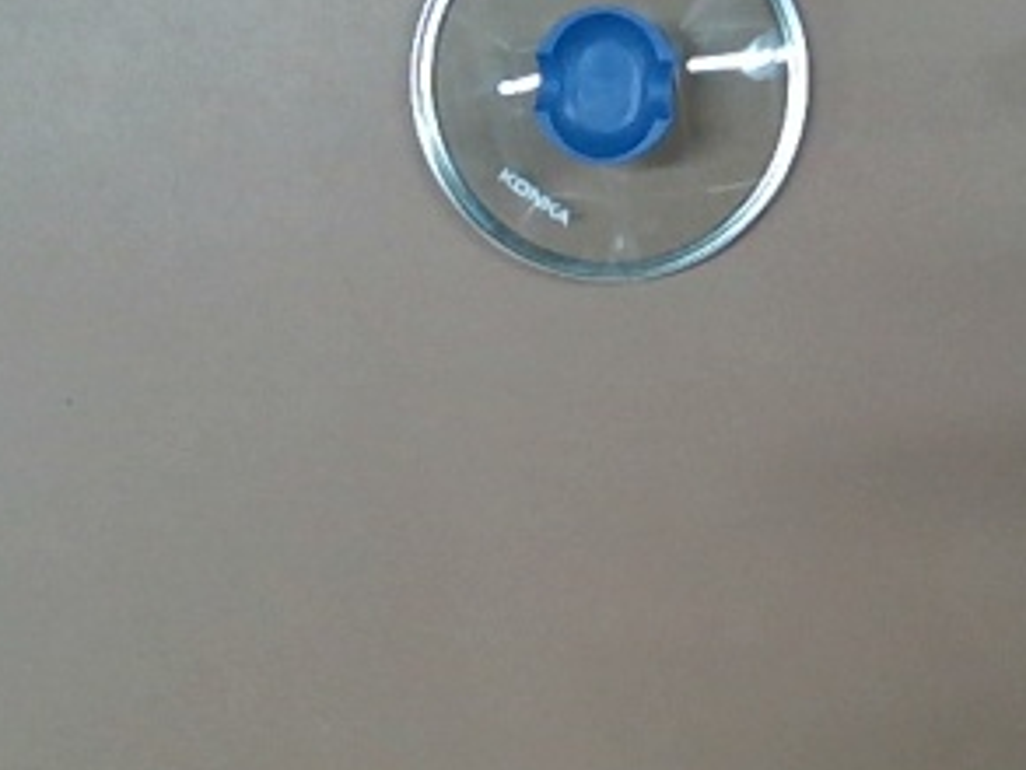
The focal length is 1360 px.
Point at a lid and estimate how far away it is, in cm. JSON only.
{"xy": [614, 64], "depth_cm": 53.7}
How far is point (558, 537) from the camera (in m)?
0.635
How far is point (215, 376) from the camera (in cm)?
62.1
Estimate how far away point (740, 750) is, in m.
0.655
